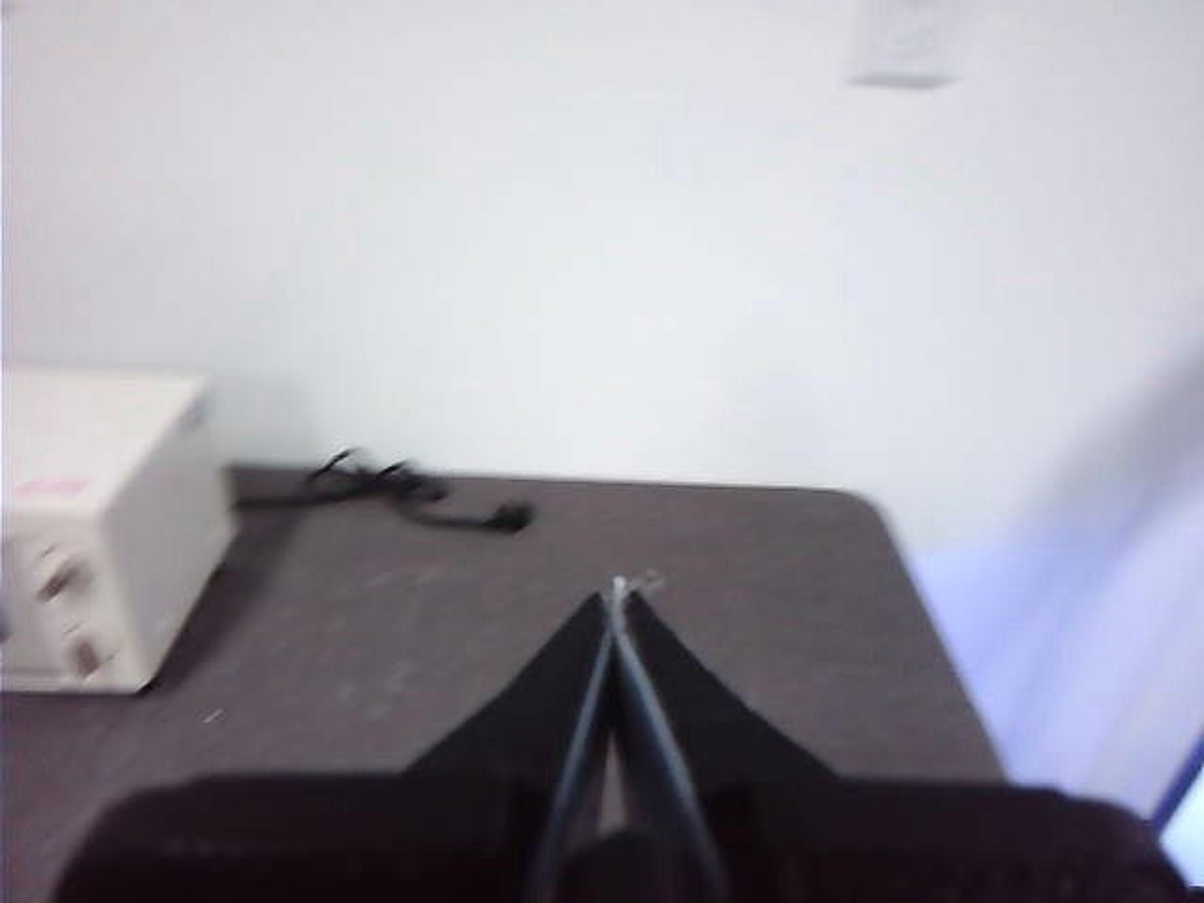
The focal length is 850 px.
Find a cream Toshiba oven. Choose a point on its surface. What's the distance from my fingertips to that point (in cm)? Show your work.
Where the fingertips would meet: at (616, 612), depth ≈ 13.4 cm
Cream Toshiba oven: at (119, 525), depth ≈ 62.8 cm
Ahead = object depth - fingertip depth = 62.8 - 13.4 = 49.4 cm
Right of the fingertips ≈ -36.6 cm
Down from the fingertips ≈ 3.1 cm
Total distance = √(ahead² + right² + down²) = √(49.4² + (-36.6)² + 3.1²) = 61.6 cm
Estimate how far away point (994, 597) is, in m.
1.129
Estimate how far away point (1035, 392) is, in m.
0.968
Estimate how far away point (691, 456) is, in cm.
101.8
